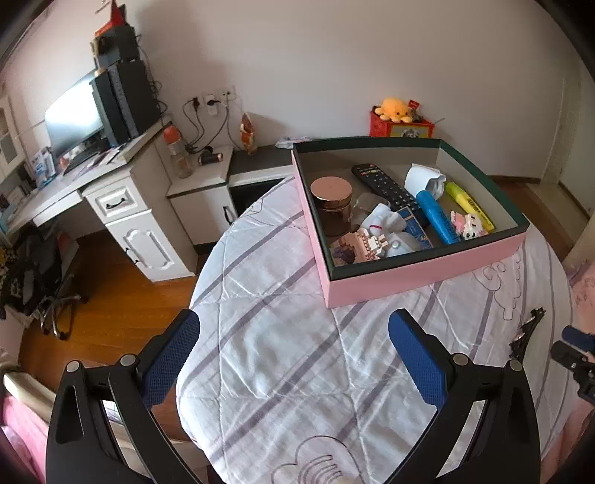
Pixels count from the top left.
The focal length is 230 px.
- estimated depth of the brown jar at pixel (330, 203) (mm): 223
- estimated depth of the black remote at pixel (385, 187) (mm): 288
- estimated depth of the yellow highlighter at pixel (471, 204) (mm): 252
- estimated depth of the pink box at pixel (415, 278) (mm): 188
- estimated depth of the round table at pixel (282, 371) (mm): 164
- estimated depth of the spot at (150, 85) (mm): 760
